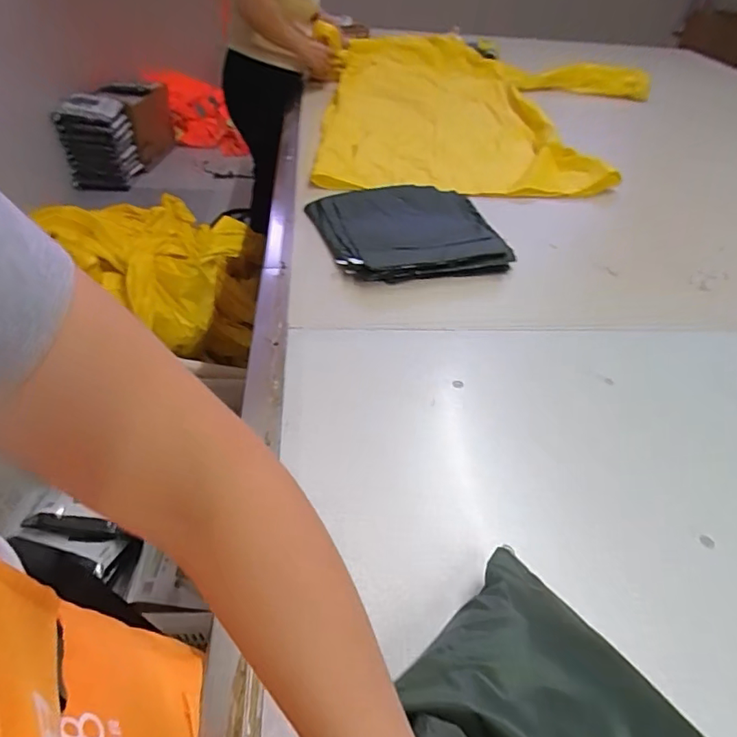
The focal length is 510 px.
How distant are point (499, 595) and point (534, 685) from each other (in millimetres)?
70

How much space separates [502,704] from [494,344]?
1.613 feet

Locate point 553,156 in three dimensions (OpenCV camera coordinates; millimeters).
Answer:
(464, -533, 1268)

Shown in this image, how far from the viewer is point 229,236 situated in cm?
133.0

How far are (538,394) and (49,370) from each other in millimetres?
596

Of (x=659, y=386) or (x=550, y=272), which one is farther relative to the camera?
(x=550, y=272)

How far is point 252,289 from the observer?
60.57 inches

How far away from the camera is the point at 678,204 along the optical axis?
1.17m

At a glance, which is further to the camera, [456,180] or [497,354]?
[456,180]

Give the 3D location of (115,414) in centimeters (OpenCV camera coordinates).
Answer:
(-11.2, 2.1, 22.4)

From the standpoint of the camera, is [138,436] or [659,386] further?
[659,386]

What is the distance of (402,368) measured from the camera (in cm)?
70.6

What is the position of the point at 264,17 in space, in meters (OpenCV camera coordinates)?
(-0.298, -1.005, 1.447)

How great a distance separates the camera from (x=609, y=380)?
70.7cm

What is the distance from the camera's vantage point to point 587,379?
0.70 m

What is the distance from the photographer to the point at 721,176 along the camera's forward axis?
125.2 centimetres

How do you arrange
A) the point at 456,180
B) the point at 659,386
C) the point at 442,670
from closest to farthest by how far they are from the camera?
the point at 442,670 < the point at 659,386 < the point at 456,180

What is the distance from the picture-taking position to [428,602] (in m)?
0.47

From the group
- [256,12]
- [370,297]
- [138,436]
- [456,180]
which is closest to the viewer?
[138,436]

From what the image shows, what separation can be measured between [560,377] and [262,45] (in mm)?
1424

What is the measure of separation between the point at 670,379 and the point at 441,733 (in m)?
0.57

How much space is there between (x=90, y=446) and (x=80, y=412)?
0.02 metres

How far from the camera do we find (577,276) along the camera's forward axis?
907mm
